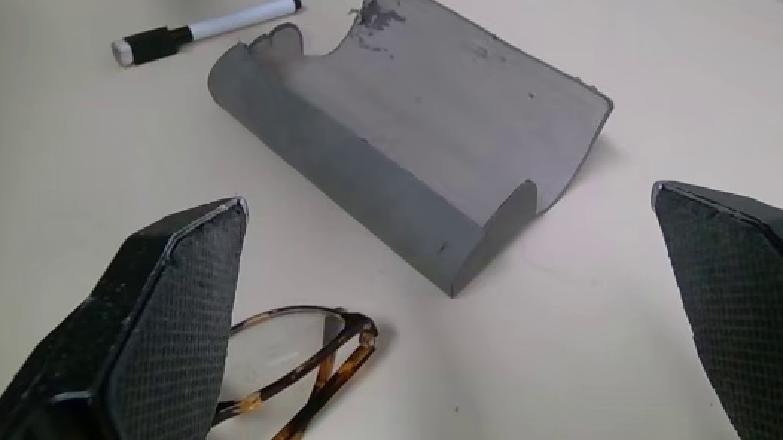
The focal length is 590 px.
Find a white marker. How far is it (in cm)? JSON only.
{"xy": [137, 49], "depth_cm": 29.7}
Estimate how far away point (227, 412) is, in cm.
18.4
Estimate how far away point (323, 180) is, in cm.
25.3
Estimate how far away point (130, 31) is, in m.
0.322
